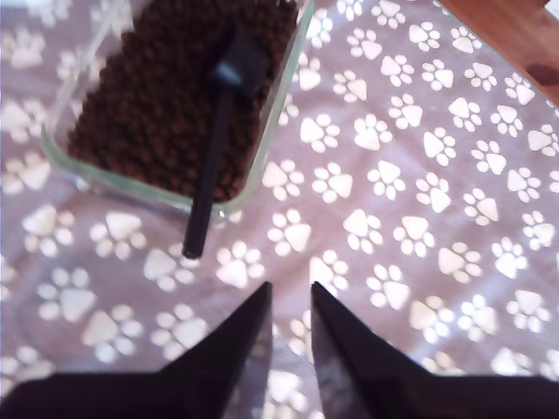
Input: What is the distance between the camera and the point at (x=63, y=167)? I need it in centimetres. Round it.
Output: 21 cm.
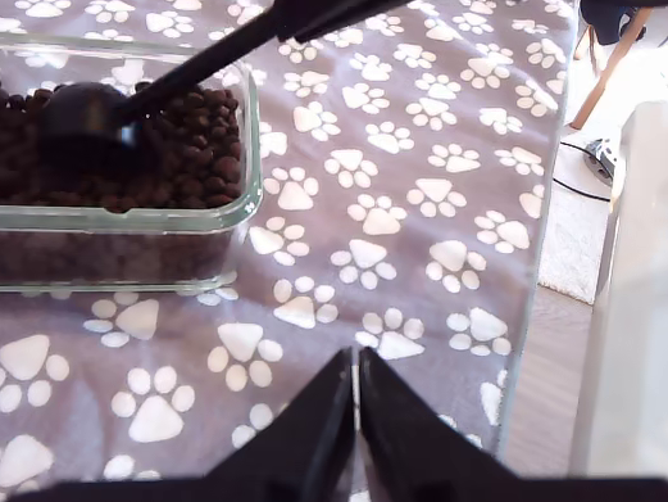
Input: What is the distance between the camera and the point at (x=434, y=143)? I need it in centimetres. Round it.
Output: 37 cm.
